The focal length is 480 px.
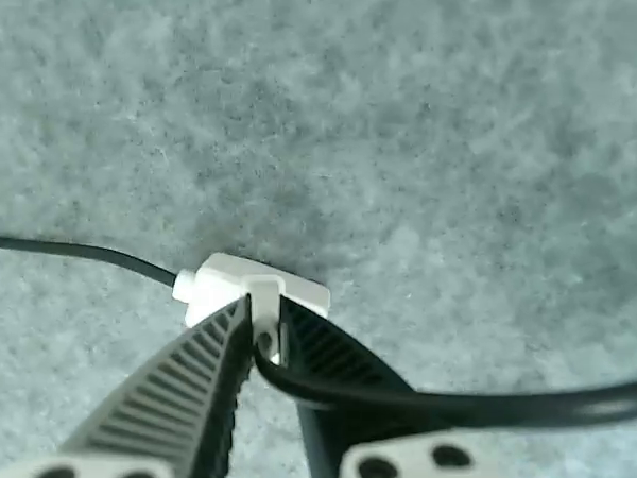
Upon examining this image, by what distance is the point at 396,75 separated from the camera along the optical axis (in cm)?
16.6

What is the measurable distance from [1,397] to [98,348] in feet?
0.219

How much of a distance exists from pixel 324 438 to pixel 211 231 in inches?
4.77

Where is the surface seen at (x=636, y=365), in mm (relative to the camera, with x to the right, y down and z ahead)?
(133, 53, 208)

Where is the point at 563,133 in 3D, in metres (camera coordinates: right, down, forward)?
(0.084, -0.036, 0.169)

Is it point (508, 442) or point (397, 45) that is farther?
point (508, 442)

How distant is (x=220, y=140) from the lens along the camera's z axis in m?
0.181

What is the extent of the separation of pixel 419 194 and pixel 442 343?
0.224 feet

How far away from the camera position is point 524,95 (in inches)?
6.46

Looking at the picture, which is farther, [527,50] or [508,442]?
[508,442]

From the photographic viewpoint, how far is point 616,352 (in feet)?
0.673

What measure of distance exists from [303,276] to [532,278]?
9.0 centimetres

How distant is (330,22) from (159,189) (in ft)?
0.294

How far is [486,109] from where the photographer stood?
0.547 ft

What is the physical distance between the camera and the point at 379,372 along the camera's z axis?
10.2 cm

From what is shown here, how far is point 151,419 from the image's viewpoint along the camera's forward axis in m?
0.086

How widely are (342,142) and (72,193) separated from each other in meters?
0.111

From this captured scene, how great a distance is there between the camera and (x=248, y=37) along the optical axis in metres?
0.168

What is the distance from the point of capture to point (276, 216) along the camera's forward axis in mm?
188

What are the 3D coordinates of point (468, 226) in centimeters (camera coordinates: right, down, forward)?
(5.7, -0.5, 18.5)
